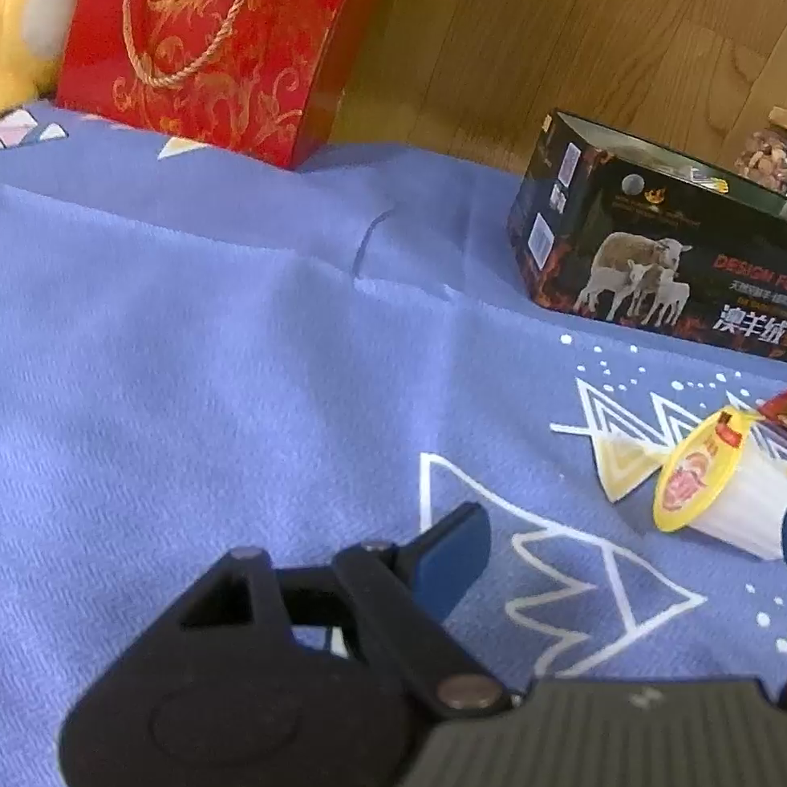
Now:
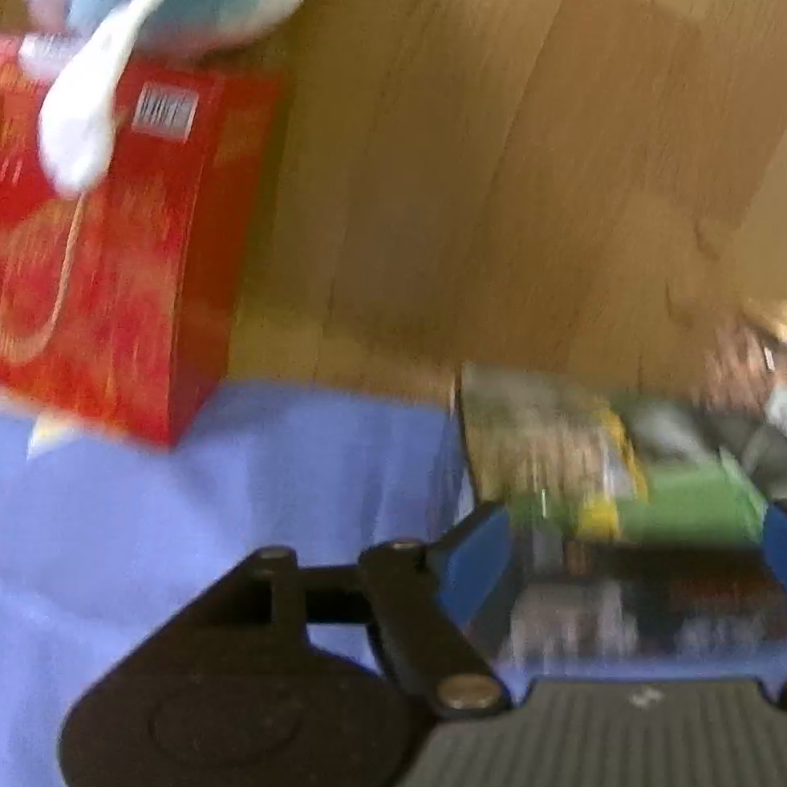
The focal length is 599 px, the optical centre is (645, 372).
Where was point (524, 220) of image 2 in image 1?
[595, 35]
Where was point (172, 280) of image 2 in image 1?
[327, 27]
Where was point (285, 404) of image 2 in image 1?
[387, 156]
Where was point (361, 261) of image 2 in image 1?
[457, 58]
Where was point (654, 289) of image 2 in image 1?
[695, 103]
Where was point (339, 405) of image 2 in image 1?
[432, 161]
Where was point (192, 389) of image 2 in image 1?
[312, 130]
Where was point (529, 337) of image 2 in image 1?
hidden
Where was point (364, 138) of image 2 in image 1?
out of view
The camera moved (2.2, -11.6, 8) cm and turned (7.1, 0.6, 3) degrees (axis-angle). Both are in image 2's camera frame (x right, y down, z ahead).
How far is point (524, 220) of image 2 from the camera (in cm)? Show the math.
Same point in image 1: (595, 35)
Lens distortion: too large to triangulate
Depth ≈ 38.2 cm
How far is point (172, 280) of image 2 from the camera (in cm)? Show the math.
Same point in image 1: (327, 27)
Lens distortion: too large to triangulate
Depth ≈ 21.1 cm
